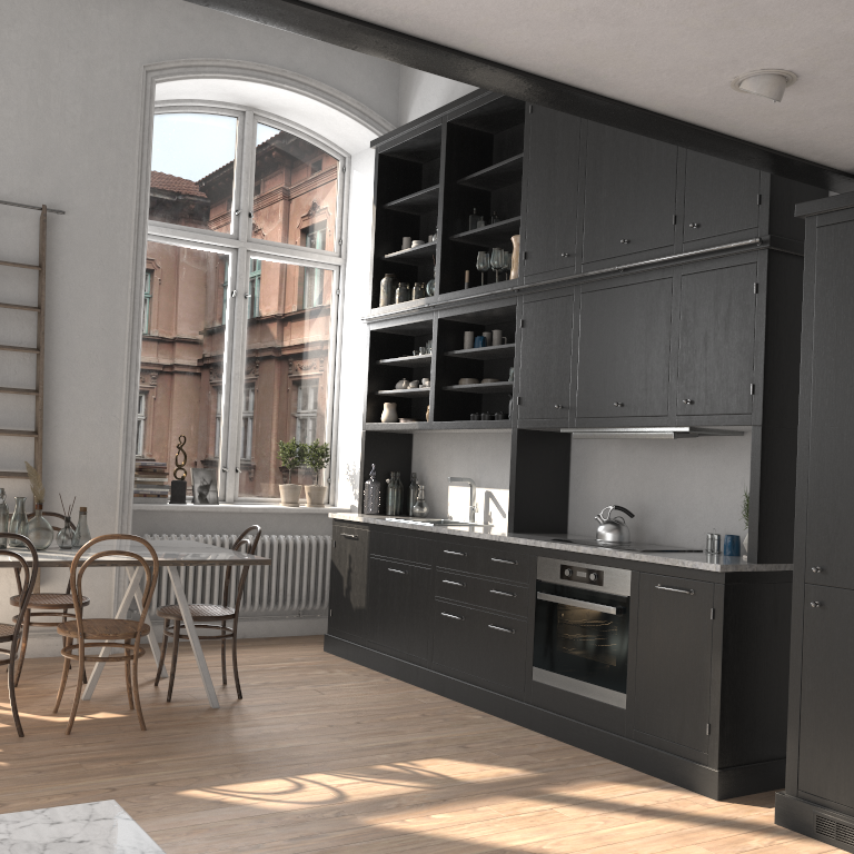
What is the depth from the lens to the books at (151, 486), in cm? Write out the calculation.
Edge pixels: (134, 485), (167, 487)
Physical span across the line of sight ~ 23.1 cm
Apparent span = sqrt((167 - 134)**2 + (487 - 485)**2) = 33 px
Focal length ~ 990 px
Depth = focal length * physical span / apparent span = 990 * 23.1 / 33 = 693.0 cm
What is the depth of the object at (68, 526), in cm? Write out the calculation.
Edge pixels: (73, 498), (69, 549)
Physical span across the line of sight ~ 26.5 cm
Apparent span = sqrt((73 - 69)**2 + (549 - 498)**2) = 51 px
Depth = focal length * physical span / apparent span = 990 * 26.5 / 51 = 514.4 cm
